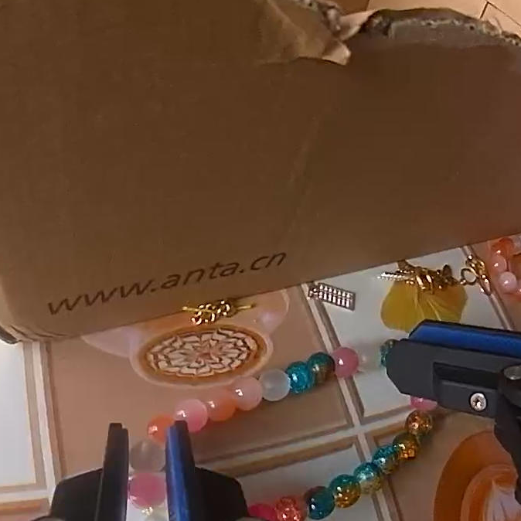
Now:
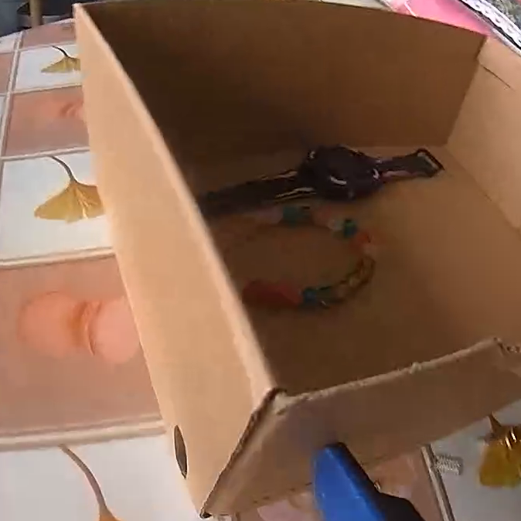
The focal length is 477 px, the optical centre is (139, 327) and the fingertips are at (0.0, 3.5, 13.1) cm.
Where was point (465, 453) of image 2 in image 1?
[360, 288]
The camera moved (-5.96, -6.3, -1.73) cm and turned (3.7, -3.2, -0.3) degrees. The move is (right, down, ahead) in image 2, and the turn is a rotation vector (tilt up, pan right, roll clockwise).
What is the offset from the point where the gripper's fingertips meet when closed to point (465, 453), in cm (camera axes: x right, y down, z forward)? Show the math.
Same point in image 1: (360, 288)
Lens distortion: too large to triangulate
Depth ≈ 18.1 cm
Right of the camera ≈ 15.3 cm
Down from the camera ≈ 5.9 cm
From the fingertips = (right, down, depth) - fingertips = (15.3, 5.9, 18.1) - (0.0, 3.5, 13.1) = (15.3, 2.4, 5.0) cm
If I closed now, would that point be between the fingertips? no
